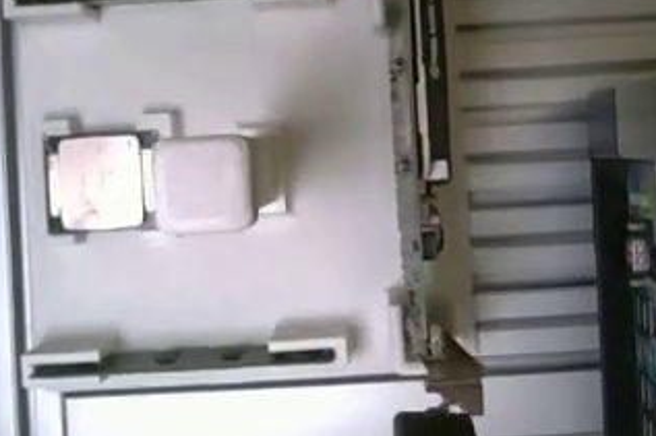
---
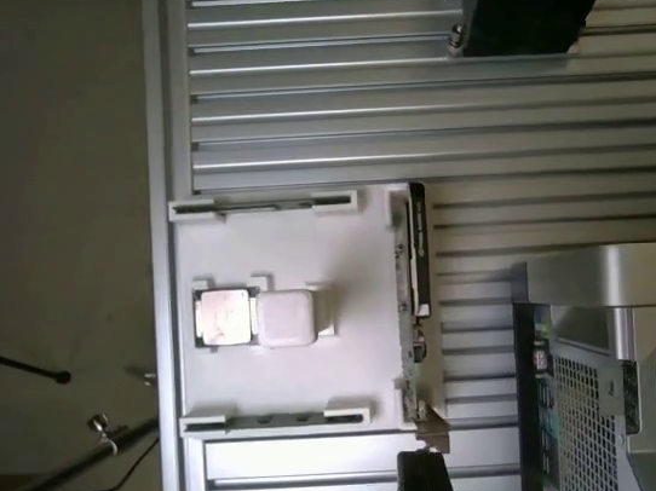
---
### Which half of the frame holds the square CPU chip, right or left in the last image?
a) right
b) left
b

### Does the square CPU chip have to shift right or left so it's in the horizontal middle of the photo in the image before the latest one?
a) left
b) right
b

